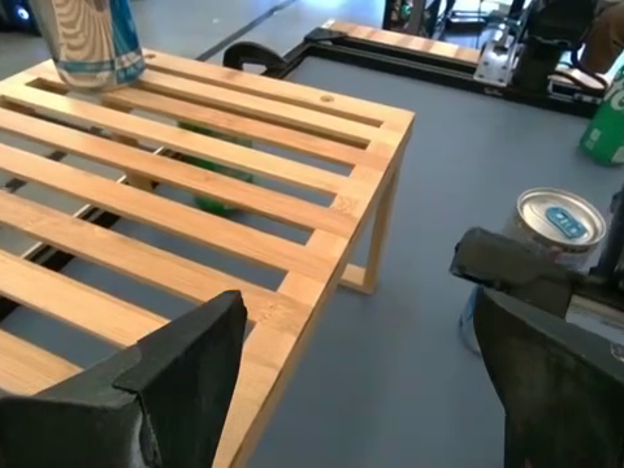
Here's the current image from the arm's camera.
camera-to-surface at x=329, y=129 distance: 25.3 centimetres
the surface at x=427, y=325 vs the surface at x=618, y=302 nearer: The surface at x=618, y=302
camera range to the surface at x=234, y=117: 25.6 centimetres
